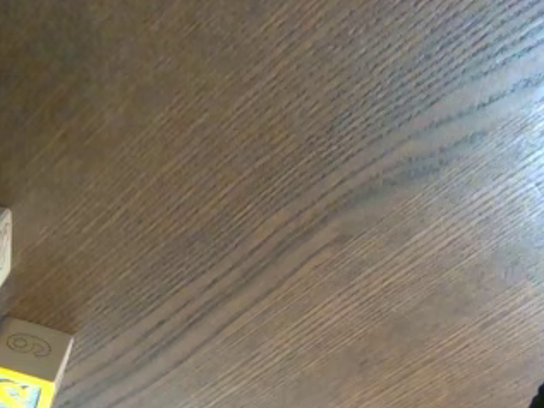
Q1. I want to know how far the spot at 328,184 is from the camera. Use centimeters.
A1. 21.2

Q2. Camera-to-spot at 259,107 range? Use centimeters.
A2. 19.8

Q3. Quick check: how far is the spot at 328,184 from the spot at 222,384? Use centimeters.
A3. 10.5

